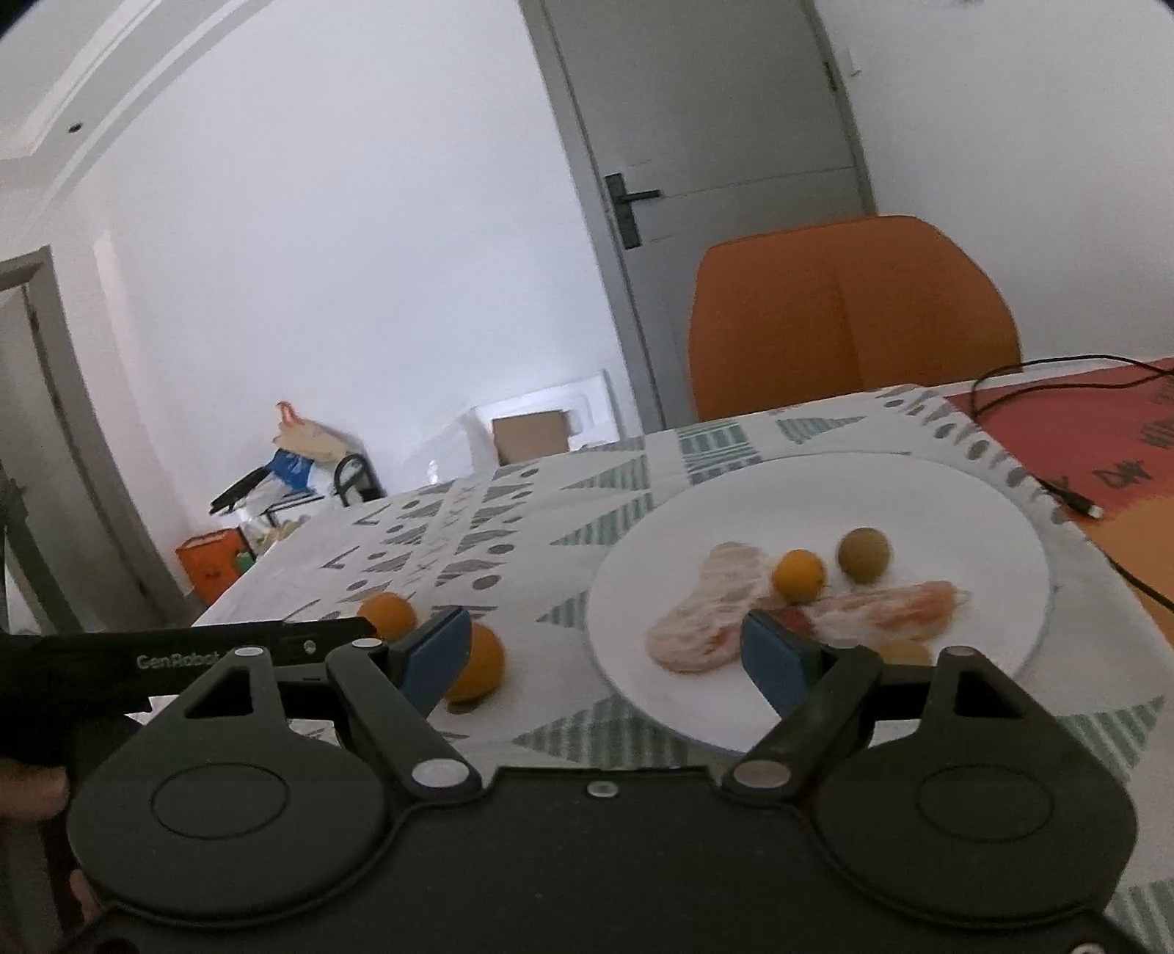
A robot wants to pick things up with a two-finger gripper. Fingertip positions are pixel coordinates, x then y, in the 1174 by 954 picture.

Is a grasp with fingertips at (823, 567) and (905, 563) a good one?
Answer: Yes

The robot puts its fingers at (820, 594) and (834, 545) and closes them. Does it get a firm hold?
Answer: No

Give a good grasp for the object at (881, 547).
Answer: [[809, 558], [922, 575]]

